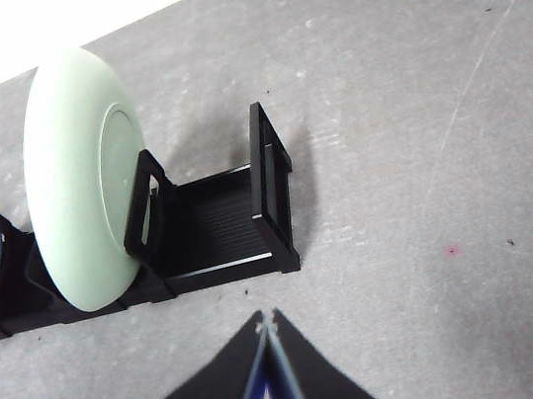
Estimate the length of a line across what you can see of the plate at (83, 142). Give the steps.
Real size ≈ 17.9 cm
Edge pixels: (83, 50), (83, 309)
Apparent size = 309 - 50 = 259 px
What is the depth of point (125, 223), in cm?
34.3
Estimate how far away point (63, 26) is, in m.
0.72
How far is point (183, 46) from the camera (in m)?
0.61
